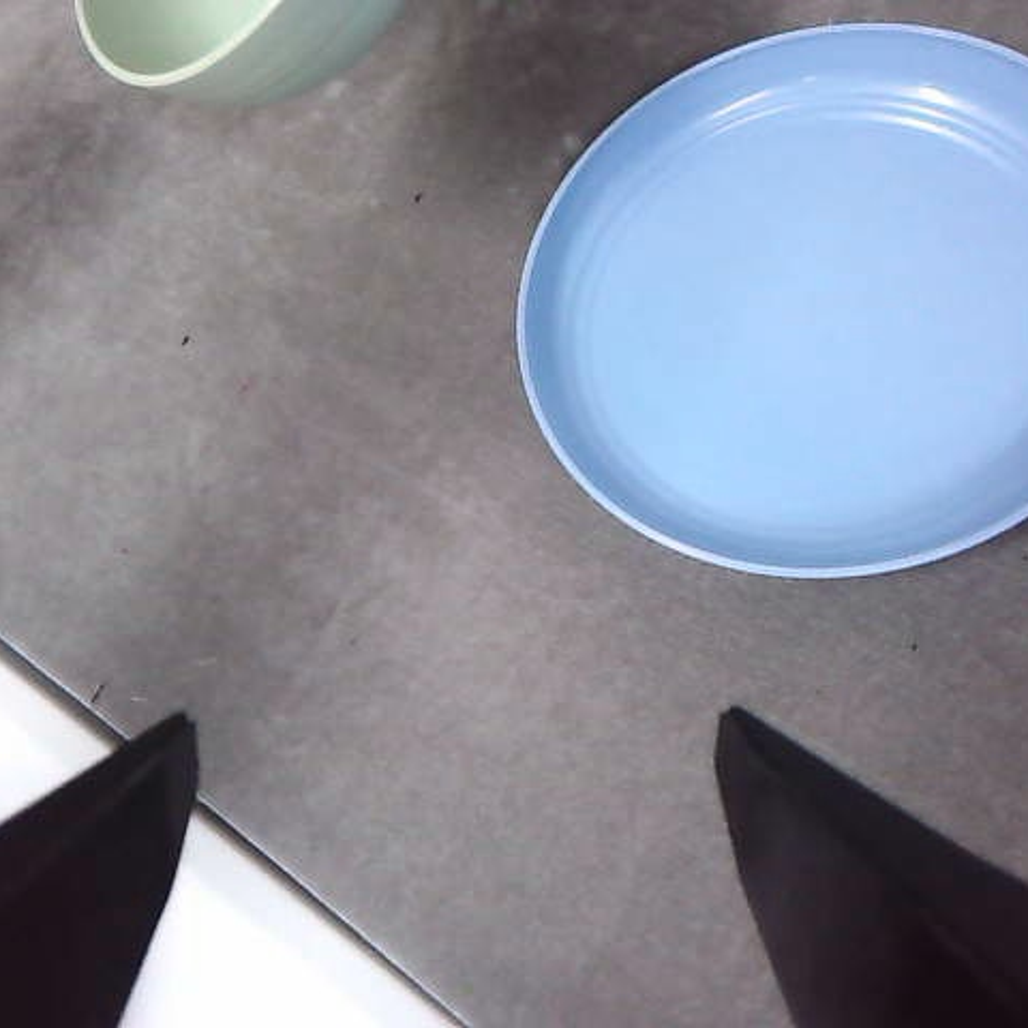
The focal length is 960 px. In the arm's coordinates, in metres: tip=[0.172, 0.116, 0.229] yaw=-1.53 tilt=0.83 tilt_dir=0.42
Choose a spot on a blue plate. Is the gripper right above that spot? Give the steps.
Blue plate: pixel (821, 315)
Where the gripper would land: (705, 839)
Offset right in the picture: about 0.056 m
Offset up in the picture: about 0.173 m
Picture right, in the arm's axes = (cos(yaw), sin(yaw)) = (cos(-1.53), sin(-1.53)) = (0.041, -0.999)
Picture up, in the arm's axes = (-sin(yaw), cos(yaw)) = (0.999, 0.041)
Move = offset right * picture right + offset up * picture up = 0.056 * (0.041, -0.999) + 0.173 * (0.999, 0.041) = (0.175, -0.049) m
Goal = tip + move = (0.172, 0.116) + (0.175, -0.049) = (0.347, 0.067) m
Distance to move = sqrt(0.175^2 + (-0.049)^2) = 0.182 m
Lined up (within 0.02 m)? 0.182 >= 0.02, so no
